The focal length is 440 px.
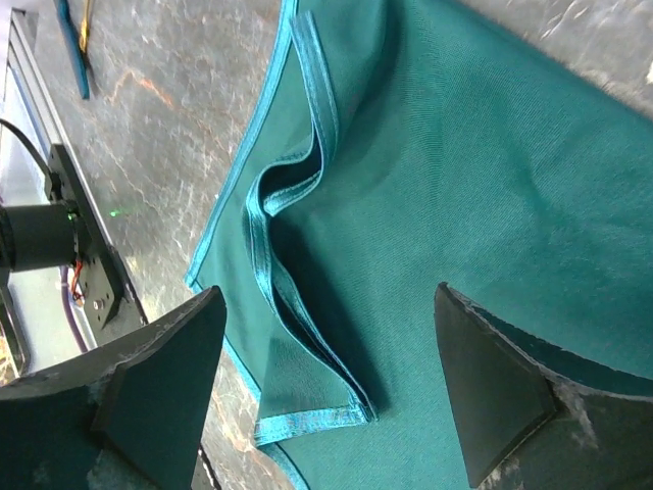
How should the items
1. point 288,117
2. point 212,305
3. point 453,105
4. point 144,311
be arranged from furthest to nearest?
point 144,311 → point 288,117 → point 453,105 → point 212,305

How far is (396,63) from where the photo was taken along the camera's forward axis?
172mm

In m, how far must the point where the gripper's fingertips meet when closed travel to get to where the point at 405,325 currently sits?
0.054

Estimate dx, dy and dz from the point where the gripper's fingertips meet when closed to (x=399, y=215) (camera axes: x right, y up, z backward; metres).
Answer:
(0.030, 0.029, -0.034)

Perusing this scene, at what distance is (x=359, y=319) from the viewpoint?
0.206 metres

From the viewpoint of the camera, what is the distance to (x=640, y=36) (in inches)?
4.77

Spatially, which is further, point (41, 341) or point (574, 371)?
point (41, 341)

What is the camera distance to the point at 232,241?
270 millimetres

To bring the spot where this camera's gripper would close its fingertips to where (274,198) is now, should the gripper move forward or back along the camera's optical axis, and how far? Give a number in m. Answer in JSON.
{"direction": "forward", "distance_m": 0.039}

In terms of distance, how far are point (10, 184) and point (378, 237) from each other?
0.669 meters

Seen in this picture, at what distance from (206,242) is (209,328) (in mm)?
169

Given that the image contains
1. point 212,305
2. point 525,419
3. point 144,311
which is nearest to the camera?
point 525,419

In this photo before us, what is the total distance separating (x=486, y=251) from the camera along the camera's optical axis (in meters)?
0.160

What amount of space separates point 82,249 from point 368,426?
353mm

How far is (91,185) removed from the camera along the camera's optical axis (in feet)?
1.413

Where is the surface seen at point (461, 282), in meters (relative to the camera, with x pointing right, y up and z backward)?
(0.052, -0.014, -0.168)

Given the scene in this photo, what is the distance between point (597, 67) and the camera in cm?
12.9

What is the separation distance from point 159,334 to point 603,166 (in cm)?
13.2

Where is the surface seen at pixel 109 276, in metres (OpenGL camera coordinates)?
(-0.198, -0.028, -0.405)

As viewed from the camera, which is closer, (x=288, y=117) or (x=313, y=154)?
(x=313, y=154)

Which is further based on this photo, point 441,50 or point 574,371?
point 441,50

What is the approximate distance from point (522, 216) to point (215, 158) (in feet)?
0.625

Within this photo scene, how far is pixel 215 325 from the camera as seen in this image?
136 millimetres

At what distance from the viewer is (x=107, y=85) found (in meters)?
0.376

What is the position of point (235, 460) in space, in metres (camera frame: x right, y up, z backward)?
(-0.063, -0.150, -0.305)

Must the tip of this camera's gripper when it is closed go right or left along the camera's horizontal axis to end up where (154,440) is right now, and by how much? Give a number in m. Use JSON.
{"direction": "left", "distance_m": 0.036}

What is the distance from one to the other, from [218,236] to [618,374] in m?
0.235
